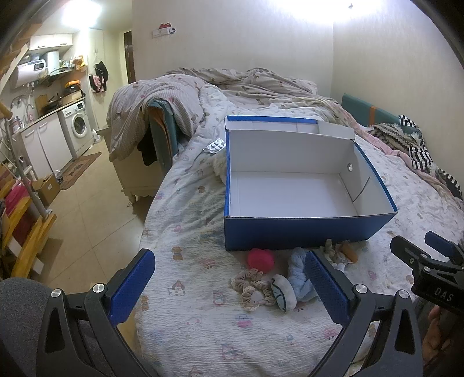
Judging by the image, how wide do you think the red ball is in cm? Format: JSON
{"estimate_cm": 4.7}
Find the distance between the scrunchie and the camera. Measure in cm. Format: JSON
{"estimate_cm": 26.8}
If I'm looking through this camera, how far away is the blue plush in cm? Format: JSON
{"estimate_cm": 24.6}
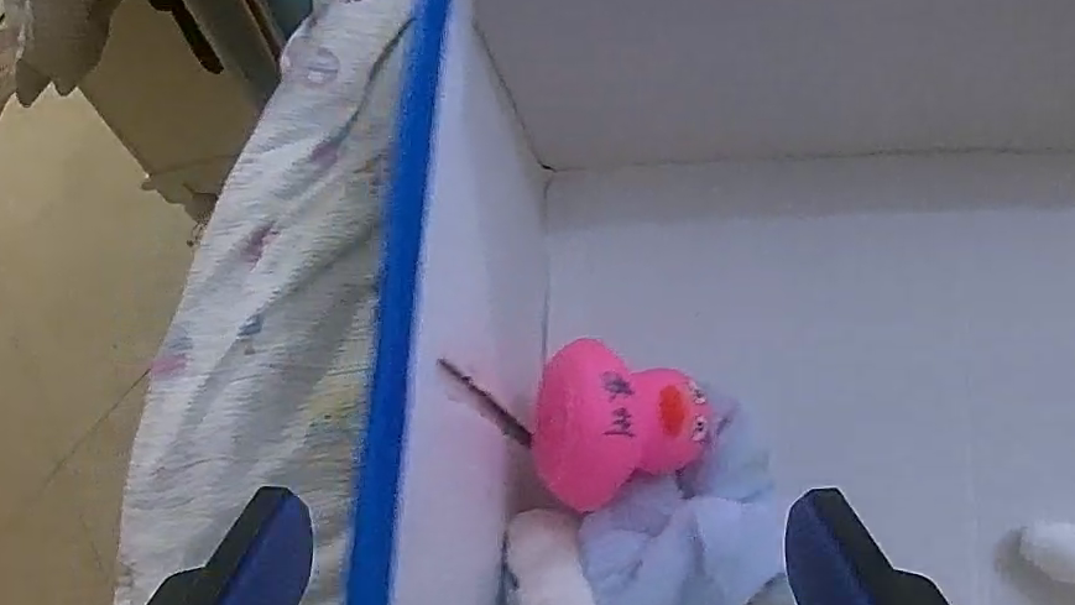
Judging by the image, how wide do you think the pink toy is in cm? Format: JSON
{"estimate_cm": 4.6}
Find the distance between the light blue plush and the camera. Measure in cm. Format: JSON
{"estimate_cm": 17.8}
If I'm looking through this camera, how far away is the white cardboard box in cm? Format: JSON
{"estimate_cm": 20.8}
